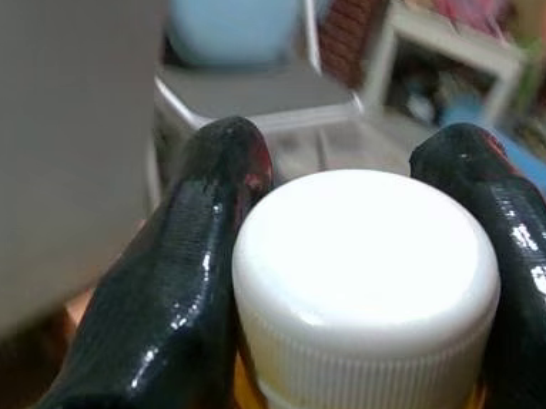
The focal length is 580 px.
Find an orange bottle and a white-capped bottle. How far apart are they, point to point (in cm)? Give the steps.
Orange bottle: at (365, 385), depth: about 5.6 cm
White-capped bottle: at (365, 299), depth: about 5.7 cm
Offset across the image: about 0.8 cm
Depth offset = 5.7 - 5.6 = 0.1 cm
Straight-line distance = sqrt(offset across the image^2 + depth offset^2) = sqrt(0.8^2 + 0.1^2) = 0.8 cm
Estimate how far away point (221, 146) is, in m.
0.084
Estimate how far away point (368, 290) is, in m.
0.058
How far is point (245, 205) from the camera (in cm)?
7.4
